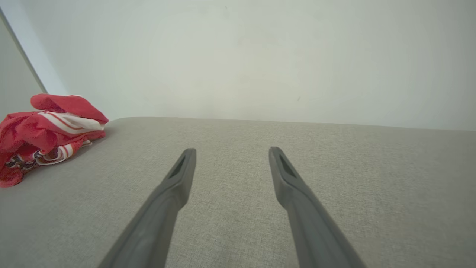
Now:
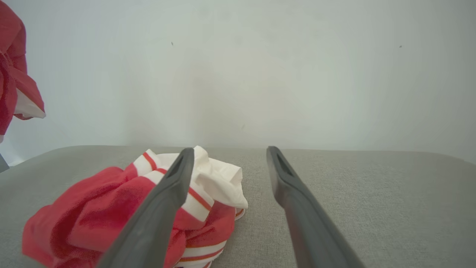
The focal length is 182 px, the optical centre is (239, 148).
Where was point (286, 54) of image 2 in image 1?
[362, 10]
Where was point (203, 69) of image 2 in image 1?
[259, 34]
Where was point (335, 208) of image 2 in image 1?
[441, 193]
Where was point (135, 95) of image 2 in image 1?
[187, 67]
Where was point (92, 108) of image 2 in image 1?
[146, 82]
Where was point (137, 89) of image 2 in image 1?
[188, 61]
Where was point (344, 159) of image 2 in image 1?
[437, 137]
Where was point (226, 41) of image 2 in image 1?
out of view
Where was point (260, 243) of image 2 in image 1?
[352, 225]
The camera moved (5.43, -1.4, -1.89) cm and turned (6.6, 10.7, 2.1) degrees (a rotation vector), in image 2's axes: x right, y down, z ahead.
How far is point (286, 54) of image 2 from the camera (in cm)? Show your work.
Match in image 1: (362, 10)
Lens distortion: too large to triangulate
Depth by eye: about 46.8 cm
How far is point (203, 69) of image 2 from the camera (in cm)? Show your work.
Match in image 1: (259, 34)
Lens distortion: small
Corrected for the turn = (259, 34) rotated by (-6.6, -10.7, -2.1) degrees = (221, 61)
Parallax in x = 221 - 203 = 18 px
Pixels from centre = 221 - 239 = -18 px
Depth = (focal length * move right - pixels from centre * move ahead) / parallax = (182 * 5.43 - (-18) * (-1.89)) / 18 = (988.26 - 34.02) / 18 = 954.24 / 18 = 53.0 cm
